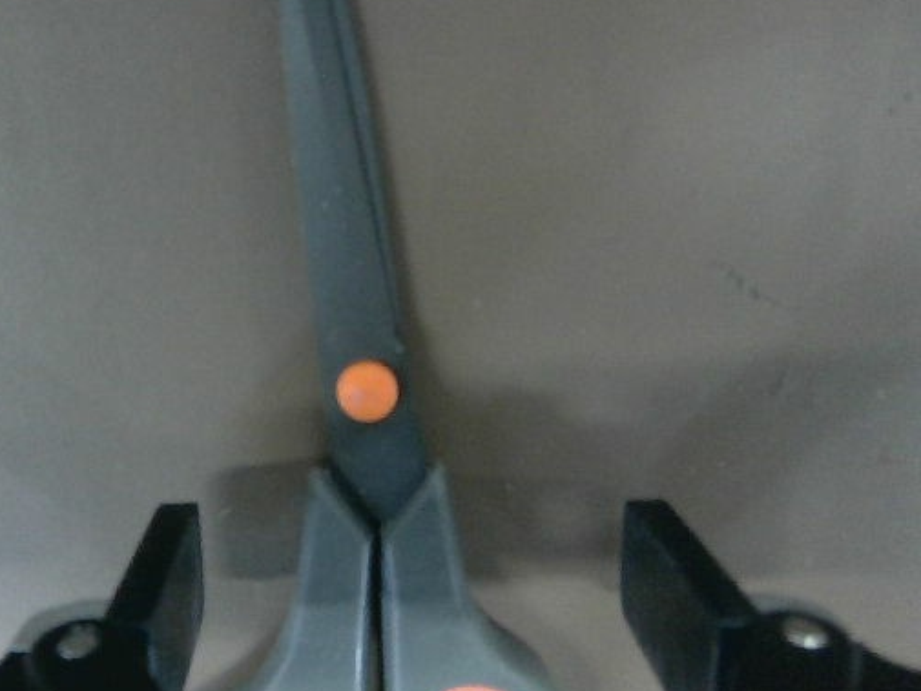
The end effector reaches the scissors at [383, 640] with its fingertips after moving 0.2 in left, 0.0 in down and 0.6 in back.
